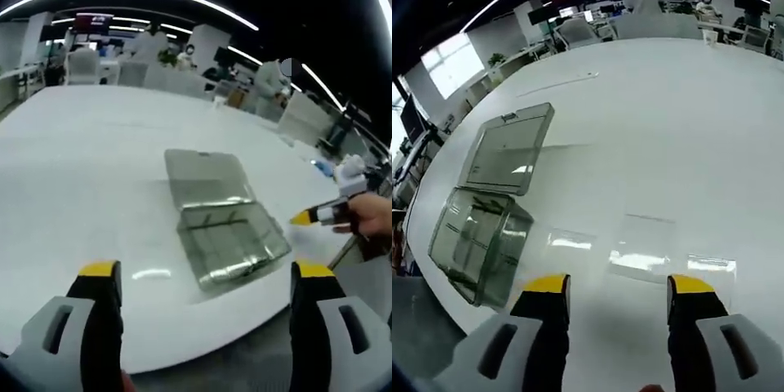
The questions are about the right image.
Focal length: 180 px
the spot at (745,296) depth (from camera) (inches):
3
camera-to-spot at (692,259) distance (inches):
5
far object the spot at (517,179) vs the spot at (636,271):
spot at (517,179)
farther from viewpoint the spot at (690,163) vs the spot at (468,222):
spot at (468,222)
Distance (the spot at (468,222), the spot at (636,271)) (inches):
10
